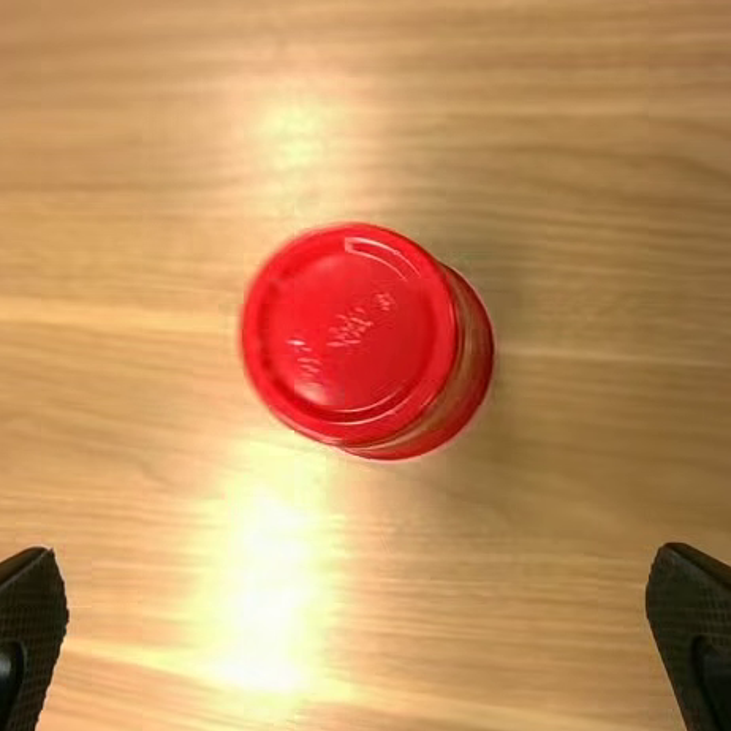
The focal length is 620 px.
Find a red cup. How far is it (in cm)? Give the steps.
Location: (367, 339)
Edges: (318, 440), (415, 244)
Size in pixels = sqrt((415 - 318)^2 + (440 - 244)^2) = 219 px
Physical size: about 6.0 cm
Depth = focal length * physical size / size in pixels = 620 * 6.0 / 219 = 17.0 cm
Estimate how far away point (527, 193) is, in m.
0.272
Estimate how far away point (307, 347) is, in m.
0.173
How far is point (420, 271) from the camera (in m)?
0.168
